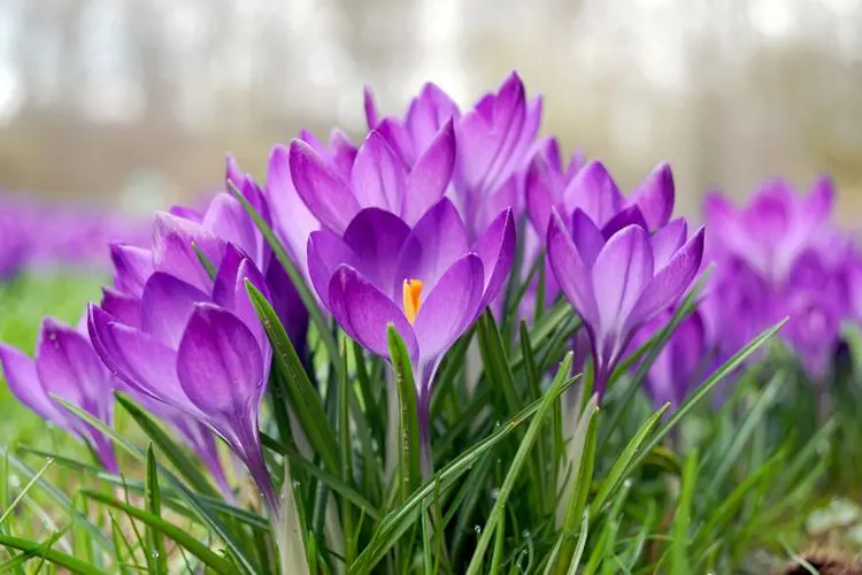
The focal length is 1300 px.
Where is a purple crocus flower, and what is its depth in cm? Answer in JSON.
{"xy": [199, 354], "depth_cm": 30.0}
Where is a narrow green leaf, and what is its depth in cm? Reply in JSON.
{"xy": [299, 384], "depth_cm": 33.5}
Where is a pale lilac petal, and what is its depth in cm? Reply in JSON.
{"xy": [289, 207], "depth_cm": 35.5}
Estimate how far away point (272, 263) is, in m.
0.361
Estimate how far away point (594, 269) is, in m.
0.341
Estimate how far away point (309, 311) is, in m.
0.357
